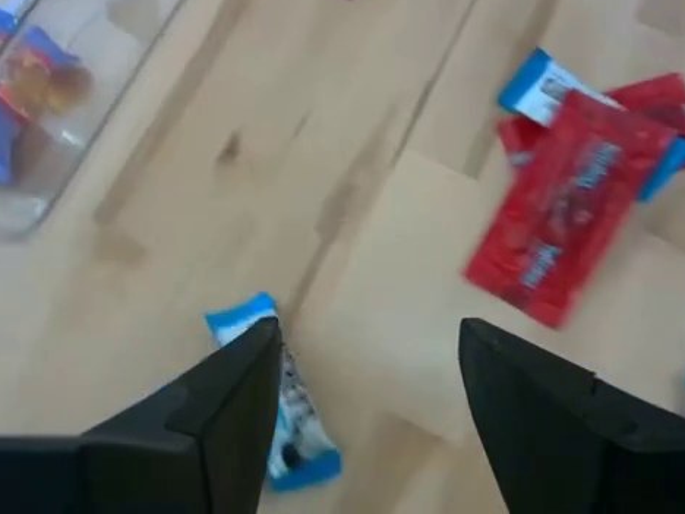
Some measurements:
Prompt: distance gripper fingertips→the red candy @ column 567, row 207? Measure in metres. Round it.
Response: 0.17 m

